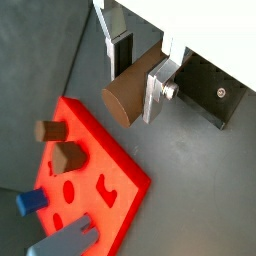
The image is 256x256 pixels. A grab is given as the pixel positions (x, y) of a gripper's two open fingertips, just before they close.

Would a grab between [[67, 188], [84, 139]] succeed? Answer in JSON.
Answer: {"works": true}

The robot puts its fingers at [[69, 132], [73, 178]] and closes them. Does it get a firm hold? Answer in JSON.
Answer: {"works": true}

